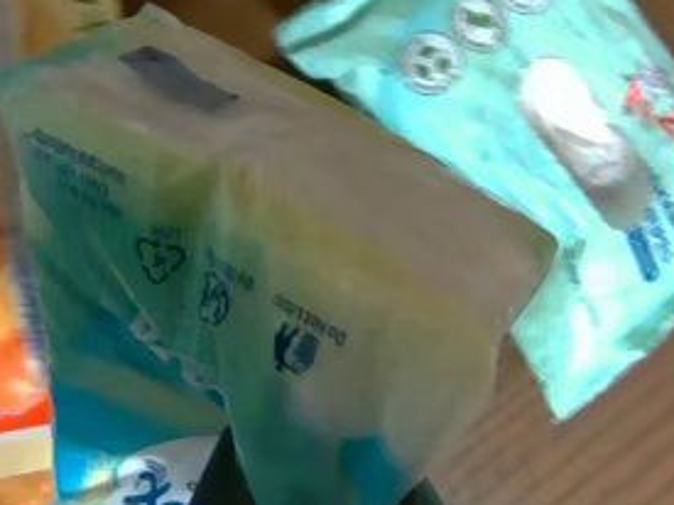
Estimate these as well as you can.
camera-to-pixel (461, 153) minus camera-to-pixel (324, 437) (meters)? Tell me briefly. Answer: 0.106 m, approximately.
i need the depth for pixel (106, 288)
Report lengths in meters. Tell me briefly. Answer: I'd estimate 0.089 m.
I'm trying to tell which is farther from the camera, pixel (283, 62) or pixel (373, 270). Tell me briefly. Answer: Pixel (283, 62) sits farther back.
Pixel (283, 62) from pixel (461, 153), distance (meters)? Tell me briefly. Answer: 0.051 m or so.
please estimate depth for pixel (481, 113)
Report lengths in meters. Tell me briefly. Answer: It's 0.180 m away.
Straight-line distance, pixel (324, 437) to pixel (412, 498) (meters)? Tell me briefly. Answer: My estimate is 0.009 m.
i need the depth for pixel (412, 498)
Report lengths in meters. Tell me briefly. Answer: Depth: 0.074 m.
